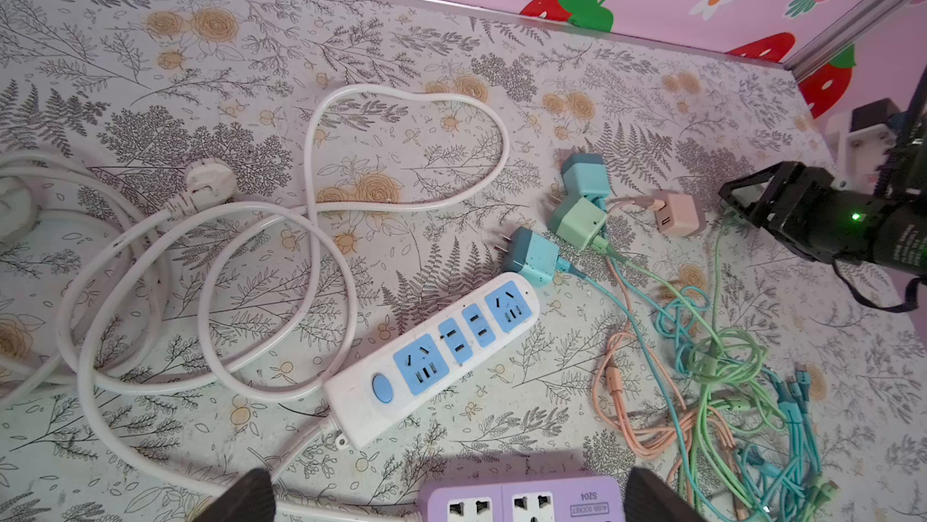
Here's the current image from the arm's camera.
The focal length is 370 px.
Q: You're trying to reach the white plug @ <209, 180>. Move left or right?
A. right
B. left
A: B
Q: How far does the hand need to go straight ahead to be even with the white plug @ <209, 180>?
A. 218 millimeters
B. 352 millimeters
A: A
